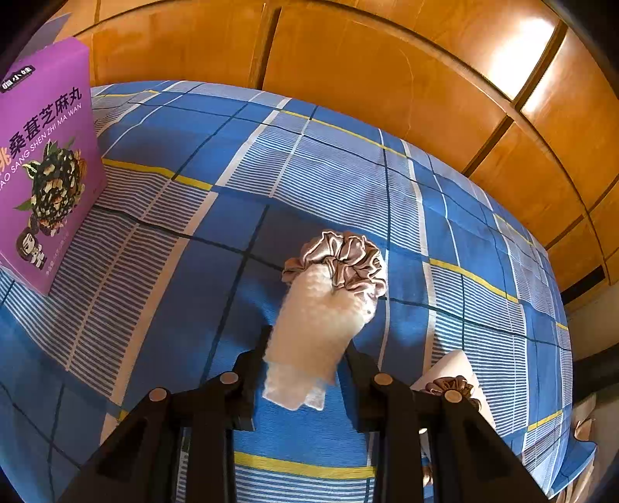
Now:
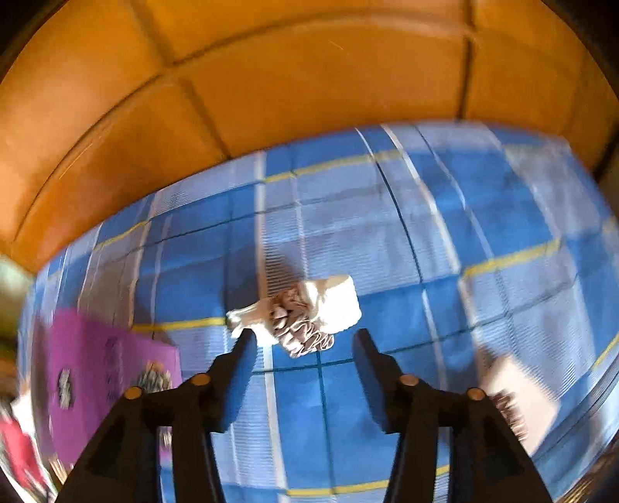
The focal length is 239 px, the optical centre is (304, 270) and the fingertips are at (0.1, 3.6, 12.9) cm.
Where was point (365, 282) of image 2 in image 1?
[334, 211]
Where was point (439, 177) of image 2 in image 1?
[432, 187]
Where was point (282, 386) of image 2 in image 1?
[190, 259]
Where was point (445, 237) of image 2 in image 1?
[421, 225]
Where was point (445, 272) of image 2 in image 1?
[414, 247]
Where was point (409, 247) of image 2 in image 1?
[386, 210]
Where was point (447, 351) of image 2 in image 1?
[396, 314]
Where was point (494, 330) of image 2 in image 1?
[447, 324]
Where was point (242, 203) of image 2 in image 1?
[252, 112]
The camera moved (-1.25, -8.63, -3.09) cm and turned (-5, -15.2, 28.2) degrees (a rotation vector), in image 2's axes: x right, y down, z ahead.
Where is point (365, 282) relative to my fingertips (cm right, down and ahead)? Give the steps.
Match in image 1: (334, 211)
Lens distortion: small
Without the rotation = (334, 211) rotated by (5, 15.2, -28.2) degrees = (361, 161)
Disparity in y = 161 - 282 = -121 px
Pixels from centre = 161 - 270 = -109 px
Depth = (focal length * move down - pixels from centre * move ahead) / disparity = (239 * (-8.63) - (-109) * (-3.09)) / (-121) = (-2062.57 - 336.81) / (-121) = -2399.38 / (-121) = 19.8 cm
Right of the camera ≈ 5.2 cm
Down from the camera ≈ 1.1 cm
Offset = (right, down, depth) - fingertips = (5.2, 1.1, 19.8) - (0.1, 3.6, 12.9) = (5.1, -2.5, 6.9) cm
Would the fingertips close on that exact spot? no
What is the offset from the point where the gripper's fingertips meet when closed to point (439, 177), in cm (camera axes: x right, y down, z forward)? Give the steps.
Match in image 1: (432, 187)
Lens distortion: too large to triangulate
Depth ≈ 22.1 cm
Right of the camera ≈ 15.1 cm
Down from the camera ≈ -10.4 cm
Offset = (right, down, depth) - fingertips = (15.1, -10.4, 22.1) - (0.1, 3.6, 12.9) = (15.0, -14.0, 9.2) cm
Would the fingertips close on that exact spot? no
